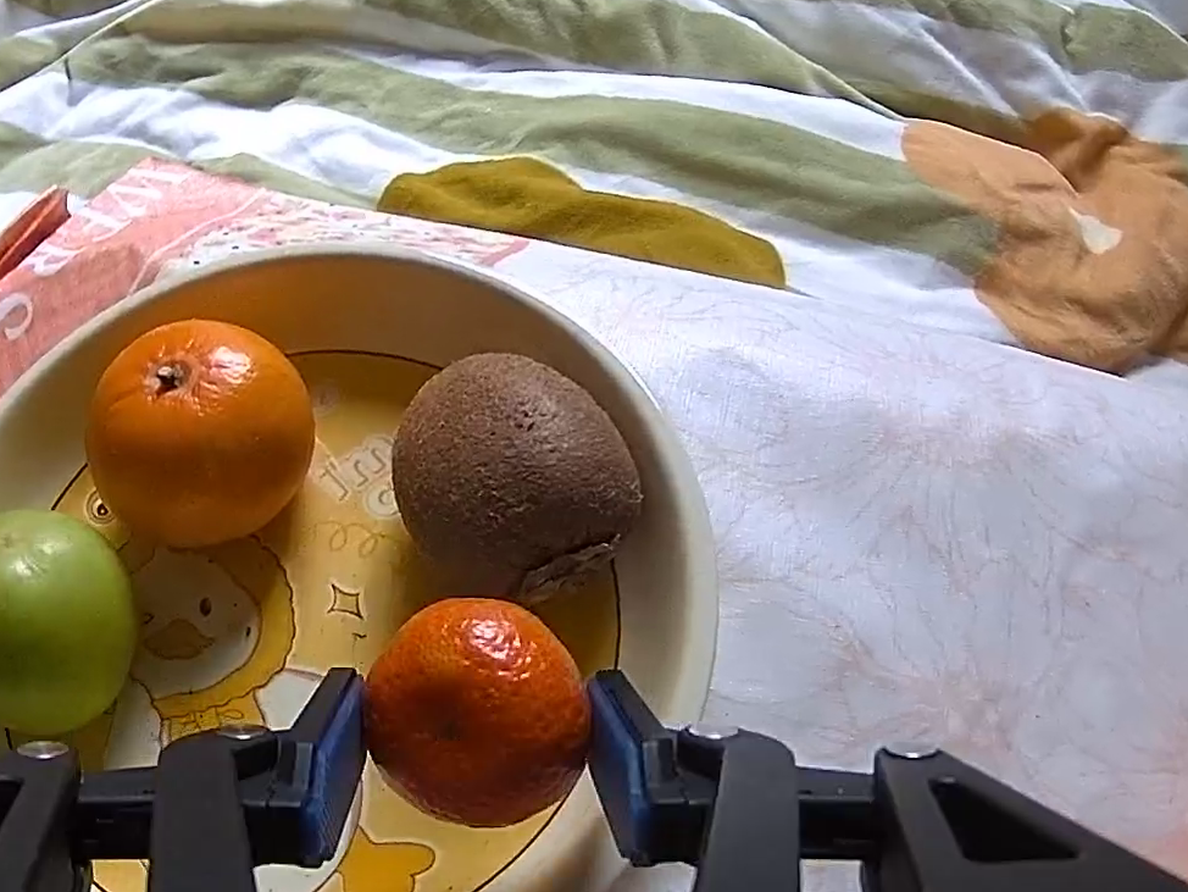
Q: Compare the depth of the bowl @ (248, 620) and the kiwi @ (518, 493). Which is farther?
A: The bowl.
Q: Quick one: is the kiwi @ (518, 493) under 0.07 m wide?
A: Yes.
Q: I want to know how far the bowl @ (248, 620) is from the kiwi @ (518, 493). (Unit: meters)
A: 0.079 m.
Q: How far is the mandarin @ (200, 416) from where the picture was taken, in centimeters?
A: 20.0 cm.
